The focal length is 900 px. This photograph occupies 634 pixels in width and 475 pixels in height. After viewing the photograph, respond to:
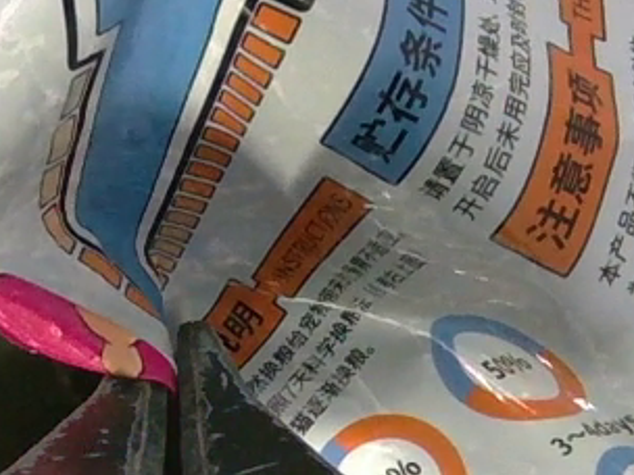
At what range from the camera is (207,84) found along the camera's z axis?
11.6cm

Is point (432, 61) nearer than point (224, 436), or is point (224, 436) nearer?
point (224, 436)

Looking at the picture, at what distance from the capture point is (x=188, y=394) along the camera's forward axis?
0.107m

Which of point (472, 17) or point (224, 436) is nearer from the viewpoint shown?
point (224, 436)

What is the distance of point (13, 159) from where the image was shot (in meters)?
0.109

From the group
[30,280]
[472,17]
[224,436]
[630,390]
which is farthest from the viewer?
[630,390]

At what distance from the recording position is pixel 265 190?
12.7cm

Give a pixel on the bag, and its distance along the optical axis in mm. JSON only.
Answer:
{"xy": [453, 84], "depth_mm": 131}

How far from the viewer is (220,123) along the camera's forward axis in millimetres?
119

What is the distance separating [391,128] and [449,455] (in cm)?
6.0

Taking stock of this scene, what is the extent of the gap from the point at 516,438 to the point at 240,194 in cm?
6.6

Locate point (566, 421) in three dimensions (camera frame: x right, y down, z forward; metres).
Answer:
(0.041, 0.031, 0.157)

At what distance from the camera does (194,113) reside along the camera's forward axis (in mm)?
118

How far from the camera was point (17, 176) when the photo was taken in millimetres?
110

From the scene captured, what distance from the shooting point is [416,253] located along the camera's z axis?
5.51 inches

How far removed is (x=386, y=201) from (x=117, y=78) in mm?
43

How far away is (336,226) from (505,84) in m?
0.032

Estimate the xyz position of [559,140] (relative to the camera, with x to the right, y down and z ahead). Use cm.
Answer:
(3.6, -1.5, 14.3)
